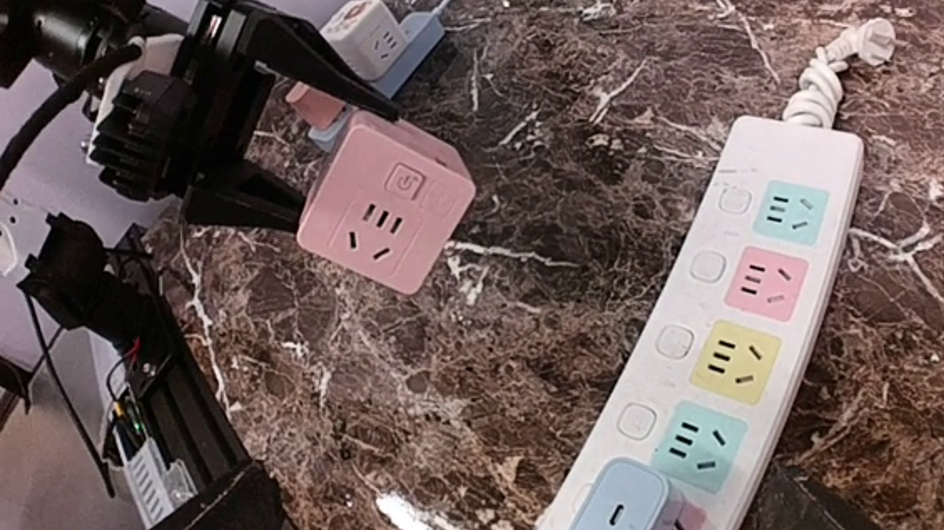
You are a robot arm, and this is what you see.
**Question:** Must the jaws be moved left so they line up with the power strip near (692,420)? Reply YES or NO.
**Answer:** NO

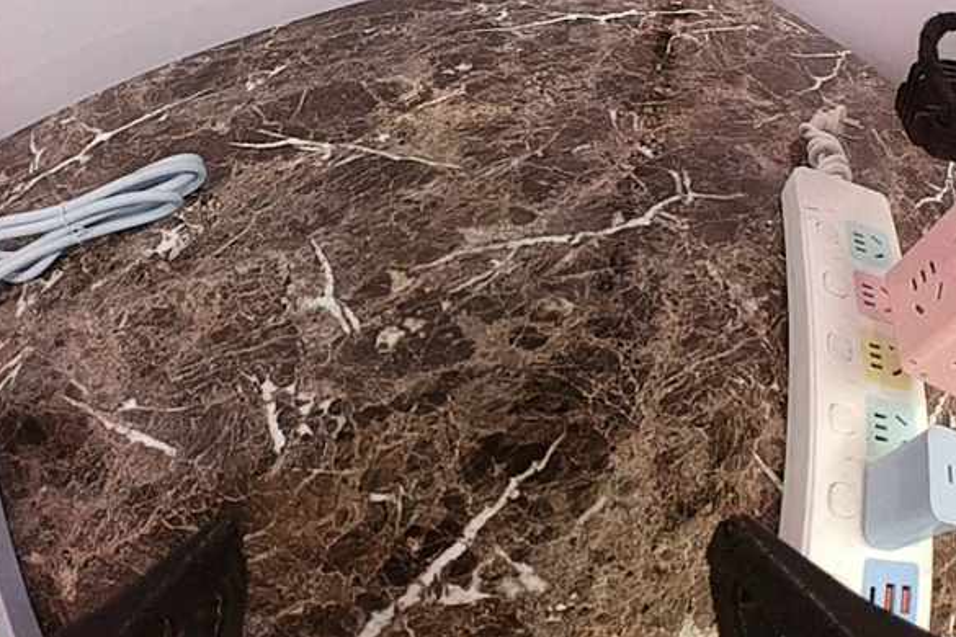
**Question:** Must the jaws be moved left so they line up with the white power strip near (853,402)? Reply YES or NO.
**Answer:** NO

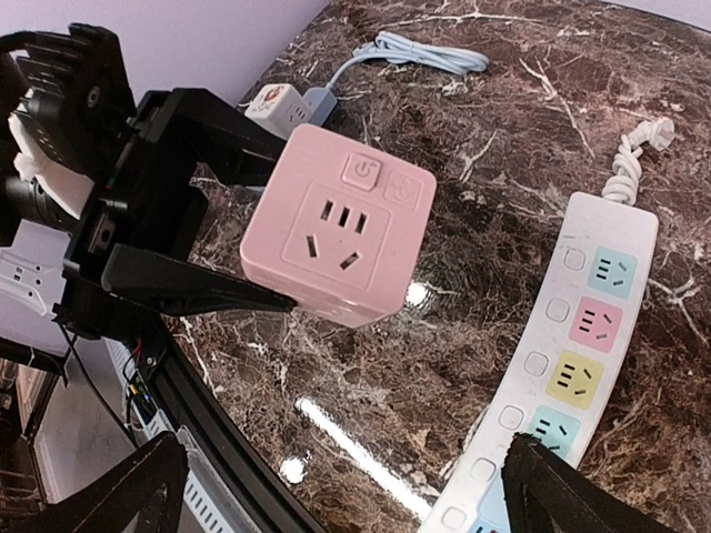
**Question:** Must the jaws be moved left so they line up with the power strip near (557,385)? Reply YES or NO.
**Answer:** NO

